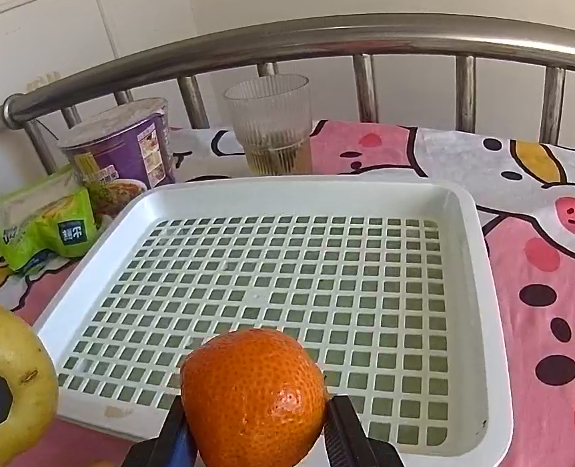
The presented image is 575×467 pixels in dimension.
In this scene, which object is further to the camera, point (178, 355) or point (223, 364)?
point (178, 355)

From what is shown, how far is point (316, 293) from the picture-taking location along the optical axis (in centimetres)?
28.4

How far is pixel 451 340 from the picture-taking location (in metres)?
0.231

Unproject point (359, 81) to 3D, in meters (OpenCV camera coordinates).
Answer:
(0.105, -0.222, 0.559)

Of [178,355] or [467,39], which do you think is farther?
[467,39]

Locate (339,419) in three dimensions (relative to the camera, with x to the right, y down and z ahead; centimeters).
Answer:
(1.4, 4.8, 9.9)

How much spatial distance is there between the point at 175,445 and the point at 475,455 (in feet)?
0.453

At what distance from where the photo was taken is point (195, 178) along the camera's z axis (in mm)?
485

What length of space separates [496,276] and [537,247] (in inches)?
2.40

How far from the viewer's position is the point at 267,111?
1.227 ft

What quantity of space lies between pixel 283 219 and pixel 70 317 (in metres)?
0.200

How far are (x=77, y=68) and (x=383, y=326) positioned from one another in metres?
1.174

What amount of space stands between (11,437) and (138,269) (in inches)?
9.36

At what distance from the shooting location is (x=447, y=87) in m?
1.415

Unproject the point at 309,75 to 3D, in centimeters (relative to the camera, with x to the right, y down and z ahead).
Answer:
(9.4, -64.2, 157.1)

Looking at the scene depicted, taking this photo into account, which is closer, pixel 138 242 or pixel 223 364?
pixel 223 364

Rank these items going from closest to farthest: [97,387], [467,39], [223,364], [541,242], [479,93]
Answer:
[223,364], [97,387], [541,242], [467,39], [479,93]

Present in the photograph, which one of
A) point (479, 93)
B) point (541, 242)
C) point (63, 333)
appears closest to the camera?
point (63, 333)

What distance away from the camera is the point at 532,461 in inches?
6.60

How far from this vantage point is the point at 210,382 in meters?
0.098

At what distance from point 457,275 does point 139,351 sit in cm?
22.7

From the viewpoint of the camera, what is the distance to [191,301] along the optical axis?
0.970 feet

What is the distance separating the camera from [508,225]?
327mm
